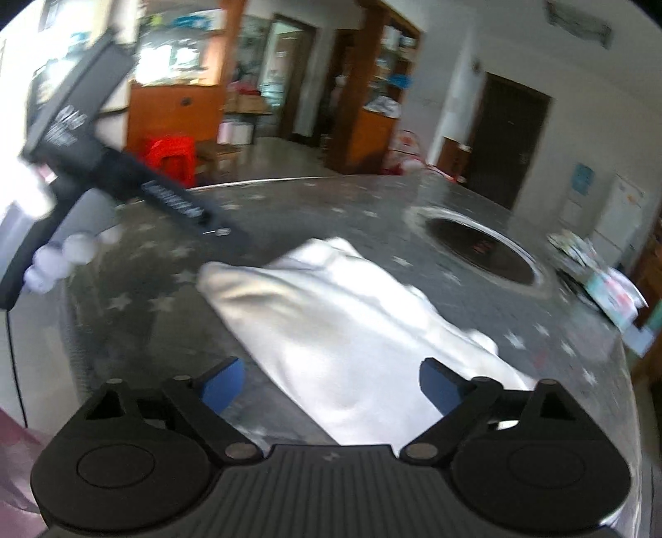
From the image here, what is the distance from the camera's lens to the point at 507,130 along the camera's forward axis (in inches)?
136.35

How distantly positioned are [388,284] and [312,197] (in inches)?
10.90

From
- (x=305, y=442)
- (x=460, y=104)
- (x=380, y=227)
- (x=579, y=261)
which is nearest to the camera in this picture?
(x=305, y=442)

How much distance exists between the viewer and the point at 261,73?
4.04m

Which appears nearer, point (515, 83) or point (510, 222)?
point (510, 222)

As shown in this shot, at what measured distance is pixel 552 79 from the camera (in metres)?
2.62

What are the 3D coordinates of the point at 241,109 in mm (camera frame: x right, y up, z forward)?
(-1150, 2308, 3416)

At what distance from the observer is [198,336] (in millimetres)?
199

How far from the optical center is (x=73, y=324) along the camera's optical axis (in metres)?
0.17

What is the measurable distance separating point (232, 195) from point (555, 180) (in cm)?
444.0

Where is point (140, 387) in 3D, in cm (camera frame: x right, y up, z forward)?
(-11.4, -6.1, 15.2)

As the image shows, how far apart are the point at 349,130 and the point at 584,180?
3.18m

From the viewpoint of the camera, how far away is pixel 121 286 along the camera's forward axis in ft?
0.70

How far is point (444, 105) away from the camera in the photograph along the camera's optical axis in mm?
3110

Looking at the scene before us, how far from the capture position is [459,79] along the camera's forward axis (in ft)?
9.85

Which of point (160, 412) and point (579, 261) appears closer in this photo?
point (160, 412)

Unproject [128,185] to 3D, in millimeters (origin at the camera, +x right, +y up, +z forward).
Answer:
(-106, 53, 130)

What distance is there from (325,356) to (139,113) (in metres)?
2.03

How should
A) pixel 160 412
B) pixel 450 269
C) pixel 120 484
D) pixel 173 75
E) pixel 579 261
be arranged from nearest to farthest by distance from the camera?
pixel 120 484 < pixel 160 412 < pixel 450 269 < pixel 579 261 < pixel 173 75

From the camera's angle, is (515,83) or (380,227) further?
(515,83)

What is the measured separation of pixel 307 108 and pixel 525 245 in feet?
15.24

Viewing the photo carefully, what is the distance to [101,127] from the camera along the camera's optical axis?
3.942 ft

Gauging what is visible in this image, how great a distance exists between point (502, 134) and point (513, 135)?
169 mm
